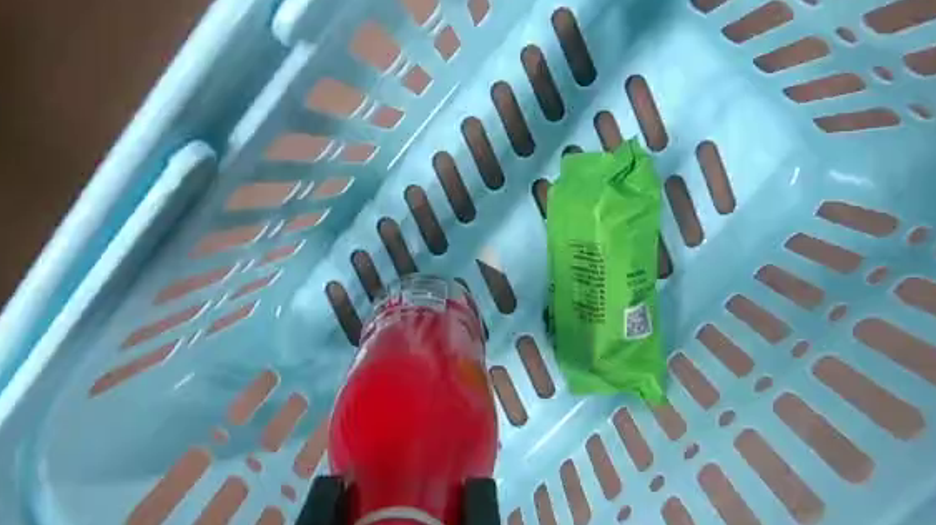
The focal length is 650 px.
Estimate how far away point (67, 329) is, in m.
0.159
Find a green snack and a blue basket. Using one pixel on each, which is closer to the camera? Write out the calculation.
Green snack: at (604, 196), depth ≈ 27.0 cm
Blue basket: at (364, 120), depth ≈ 24.0 cm
Compare the depths: 24.0 < 27.0
Answer: blue basket
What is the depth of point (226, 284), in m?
0.247
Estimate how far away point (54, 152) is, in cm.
33.1
